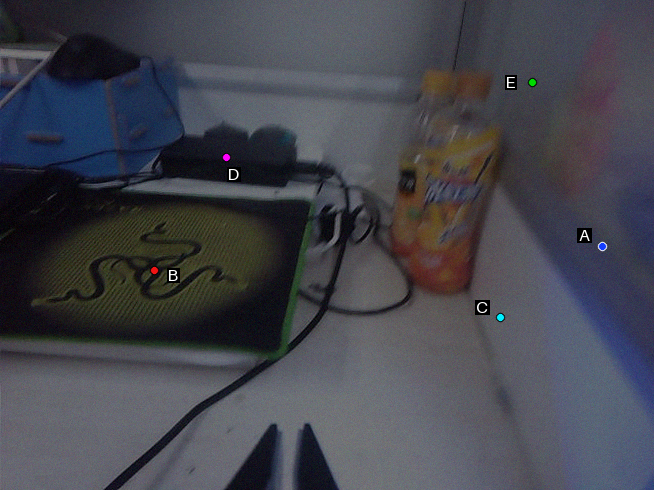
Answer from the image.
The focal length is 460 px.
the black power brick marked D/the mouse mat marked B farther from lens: black power brick
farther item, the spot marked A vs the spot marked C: spot marked C
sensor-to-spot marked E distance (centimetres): 39.4
